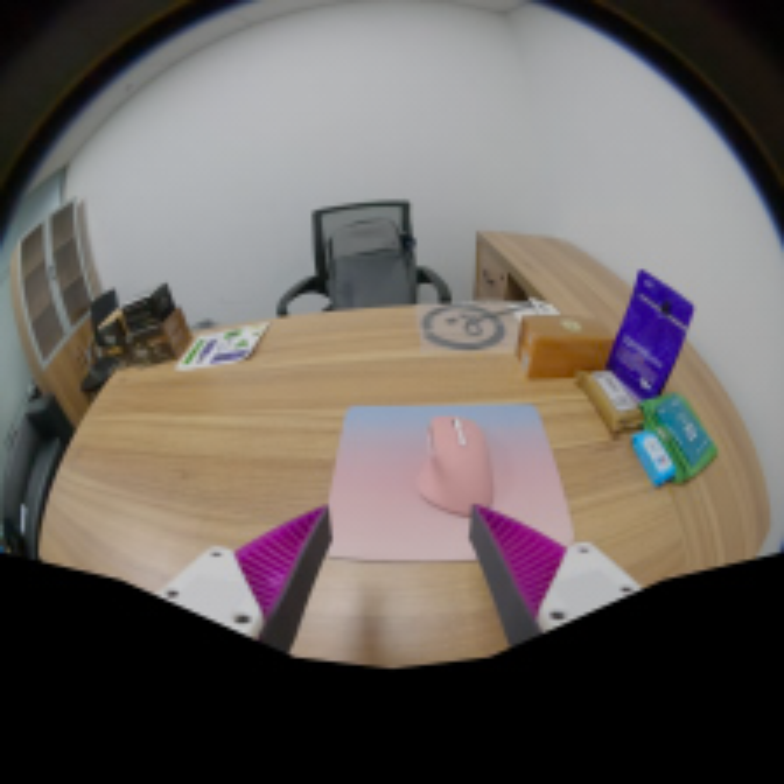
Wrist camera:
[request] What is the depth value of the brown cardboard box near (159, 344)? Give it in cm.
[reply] 53.1 cm.
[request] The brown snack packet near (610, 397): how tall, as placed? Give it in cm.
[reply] 3.5 cm.
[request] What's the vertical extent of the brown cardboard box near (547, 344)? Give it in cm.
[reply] 7.7 cm.
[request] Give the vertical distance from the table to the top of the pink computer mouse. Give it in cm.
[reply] 4.9 cm.
